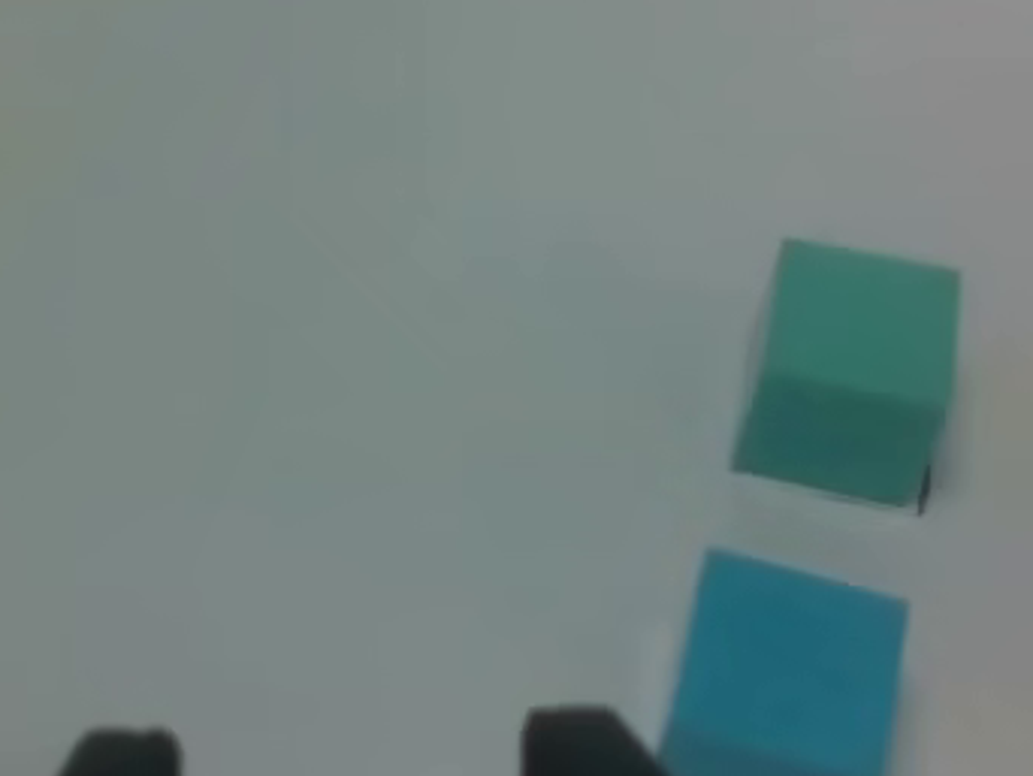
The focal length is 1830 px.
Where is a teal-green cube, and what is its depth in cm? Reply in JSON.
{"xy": [862, 327], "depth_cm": 39.2}
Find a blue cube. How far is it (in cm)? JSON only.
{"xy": [774, 744], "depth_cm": 33.2}
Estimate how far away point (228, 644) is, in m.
0.38
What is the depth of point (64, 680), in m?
0.38
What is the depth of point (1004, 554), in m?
0.40
